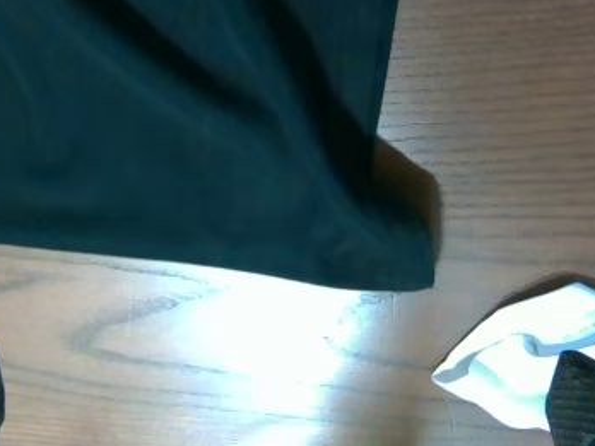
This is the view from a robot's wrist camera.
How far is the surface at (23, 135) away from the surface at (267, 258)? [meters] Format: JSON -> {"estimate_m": 0.130}
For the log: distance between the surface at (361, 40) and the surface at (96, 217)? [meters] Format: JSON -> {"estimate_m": 0.154}
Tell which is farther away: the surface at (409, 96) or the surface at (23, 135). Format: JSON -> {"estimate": "surface at (23, 135)"}
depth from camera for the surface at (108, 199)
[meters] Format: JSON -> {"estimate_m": 0.266}
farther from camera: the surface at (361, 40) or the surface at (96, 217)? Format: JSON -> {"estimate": "surface at (96, 217)"}
